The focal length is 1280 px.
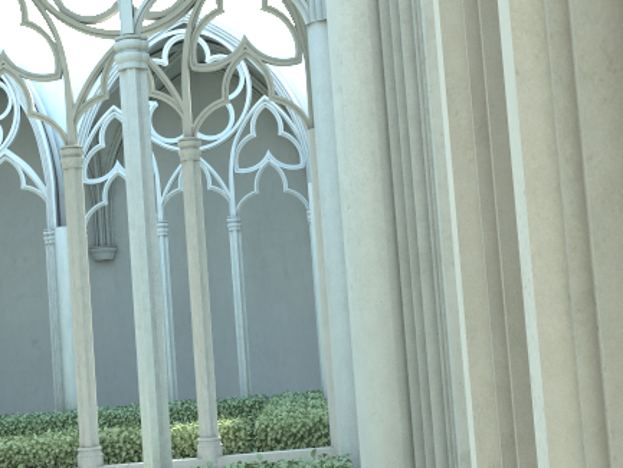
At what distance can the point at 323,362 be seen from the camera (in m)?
18.5

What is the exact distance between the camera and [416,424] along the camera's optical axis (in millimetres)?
4563

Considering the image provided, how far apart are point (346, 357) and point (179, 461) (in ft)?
16.6

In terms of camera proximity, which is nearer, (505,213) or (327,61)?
(505,213)

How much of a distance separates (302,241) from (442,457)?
22.3m

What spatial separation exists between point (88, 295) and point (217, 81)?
44.6 ft

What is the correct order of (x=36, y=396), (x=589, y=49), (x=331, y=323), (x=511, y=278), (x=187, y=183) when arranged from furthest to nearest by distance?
(x=36, y=396) → (x=187, y=183) → (x=331, y=323) → (x=511, y=278) → (x=589, y=49)

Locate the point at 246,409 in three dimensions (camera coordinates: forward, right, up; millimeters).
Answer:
(21166, -1064, -2905)

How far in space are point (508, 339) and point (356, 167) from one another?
3.45 meters

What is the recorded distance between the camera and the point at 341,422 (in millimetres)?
9217

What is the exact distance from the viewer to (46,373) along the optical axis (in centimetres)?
2646

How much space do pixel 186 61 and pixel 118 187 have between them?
1290cm

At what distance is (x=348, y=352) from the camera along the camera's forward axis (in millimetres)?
9207

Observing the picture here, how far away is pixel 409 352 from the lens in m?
4.59

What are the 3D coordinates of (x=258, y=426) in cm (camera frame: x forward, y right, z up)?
(1414, -58, -213)

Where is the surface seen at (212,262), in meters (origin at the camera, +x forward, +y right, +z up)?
(26.66, -2.05, -0.60)

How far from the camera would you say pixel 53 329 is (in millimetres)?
22346

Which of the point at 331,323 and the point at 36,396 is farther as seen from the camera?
the point at 36,396

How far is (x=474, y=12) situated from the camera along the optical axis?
132cm

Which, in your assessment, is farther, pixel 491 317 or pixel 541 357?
pixel 491 317

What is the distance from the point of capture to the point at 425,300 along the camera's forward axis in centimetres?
451

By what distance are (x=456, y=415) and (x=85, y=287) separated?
10012mm

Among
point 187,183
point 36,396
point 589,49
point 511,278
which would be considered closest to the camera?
point 589,49
